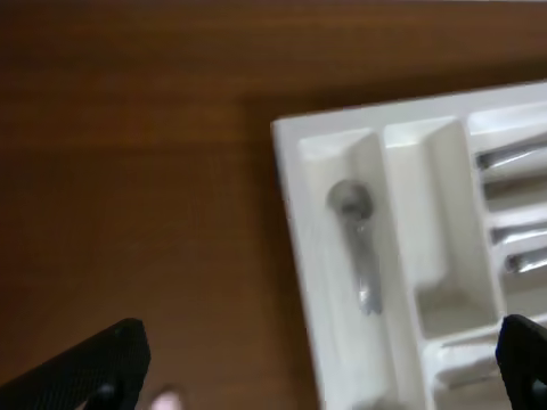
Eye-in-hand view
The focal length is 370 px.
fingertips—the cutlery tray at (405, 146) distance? 31.6 cm
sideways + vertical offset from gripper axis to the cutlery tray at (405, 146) right 8.2 cm / down 4.1 cm
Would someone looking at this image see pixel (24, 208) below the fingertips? no
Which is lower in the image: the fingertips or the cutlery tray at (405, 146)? the fingertips
